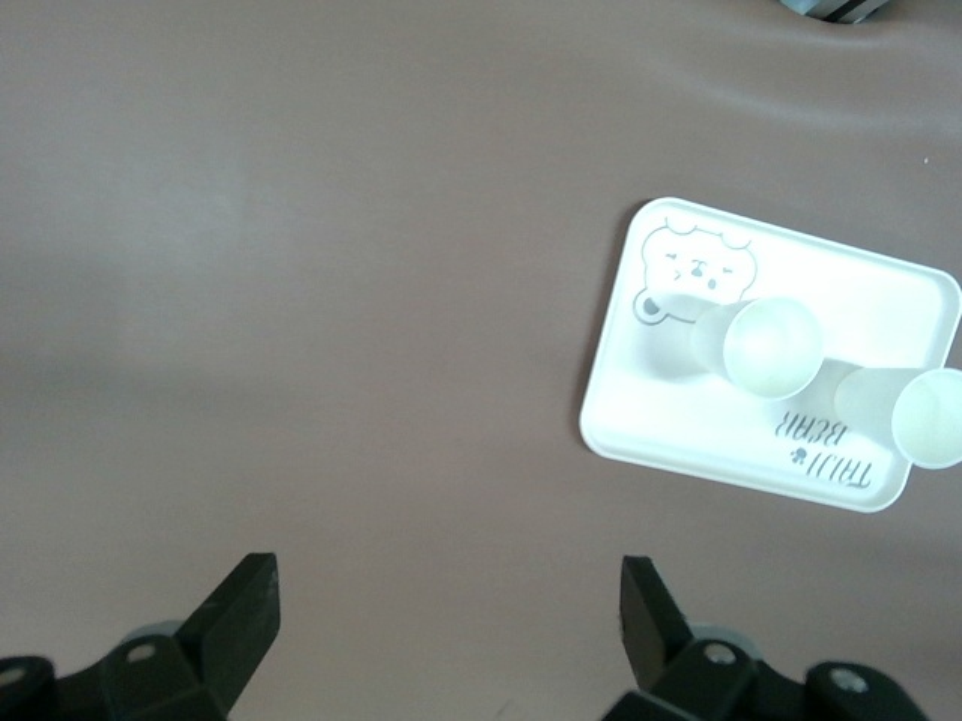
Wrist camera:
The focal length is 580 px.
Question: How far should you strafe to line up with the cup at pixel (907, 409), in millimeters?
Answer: Looks like 340 millimeters right.

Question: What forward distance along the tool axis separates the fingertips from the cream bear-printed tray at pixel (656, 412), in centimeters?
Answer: Something like 34.0 centimeters.

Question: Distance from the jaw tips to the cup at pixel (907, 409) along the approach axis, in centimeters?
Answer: Estimated 29.0 centimeters.

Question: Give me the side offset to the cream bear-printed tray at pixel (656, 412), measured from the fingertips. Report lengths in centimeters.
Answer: About 15.7 centimeters right, I think.

